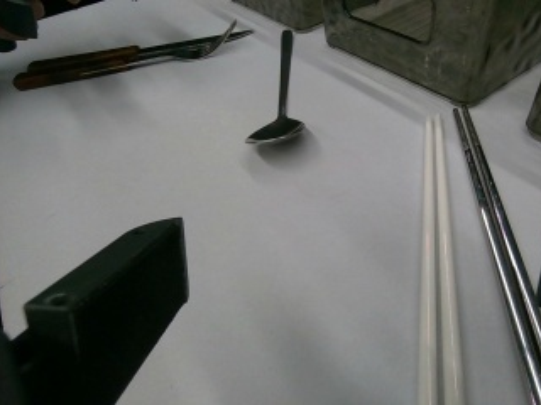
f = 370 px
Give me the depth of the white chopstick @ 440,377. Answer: 0.129m
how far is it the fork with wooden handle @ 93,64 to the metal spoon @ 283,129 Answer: 0.223m
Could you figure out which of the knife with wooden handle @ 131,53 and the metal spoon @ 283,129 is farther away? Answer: the knife with wooden handle
